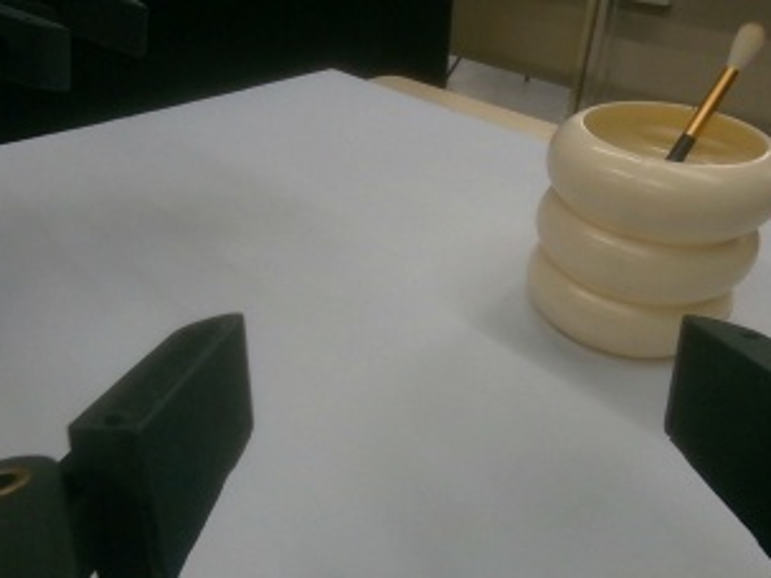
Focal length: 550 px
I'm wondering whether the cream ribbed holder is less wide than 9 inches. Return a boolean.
True
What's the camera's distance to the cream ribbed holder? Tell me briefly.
I'd estimate 9 inches.
